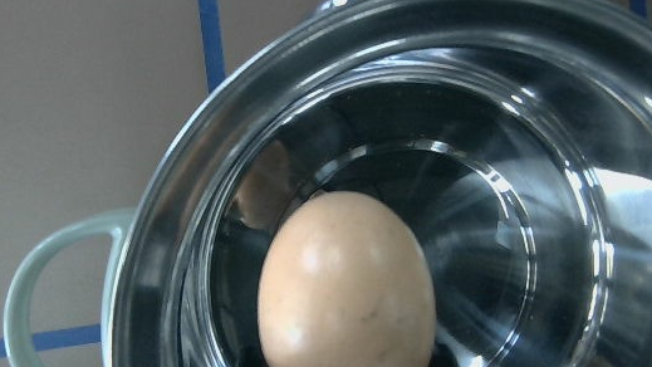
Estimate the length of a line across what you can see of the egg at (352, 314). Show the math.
Actual size ≈ 4.6 cm
Opposite edges: (258, 314), (435, 314)
Apparent size = 435 − 258 = 177 px
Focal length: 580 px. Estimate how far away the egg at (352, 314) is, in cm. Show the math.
Depth = focal length × actual size / apparent size = 580 × 4.6 / 177 = 15.1 cm
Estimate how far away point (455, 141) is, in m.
0.289
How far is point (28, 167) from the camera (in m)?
0.304
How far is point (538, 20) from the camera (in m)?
0.195
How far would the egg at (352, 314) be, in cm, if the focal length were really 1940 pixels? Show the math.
Depth = focal length × actual size / apparent size = 1940 × 4.6 / 177 = 50.4 cm
